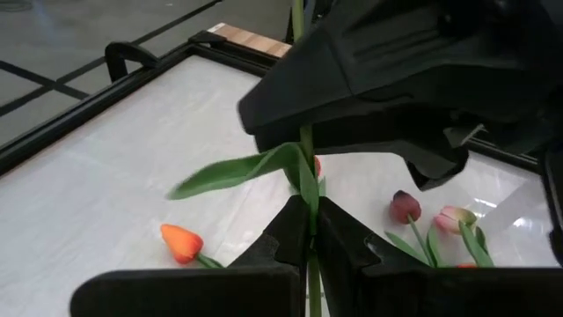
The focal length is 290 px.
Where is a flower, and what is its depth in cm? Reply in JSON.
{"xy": [185, 242], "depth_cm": 27.7}
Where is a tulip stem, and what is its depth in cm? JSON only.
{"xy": [411, 221], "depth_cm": 35.2}
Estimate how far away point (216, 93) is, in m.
0.506
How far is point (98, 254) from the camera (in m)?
0.282
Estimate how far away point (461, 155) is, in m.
0.133
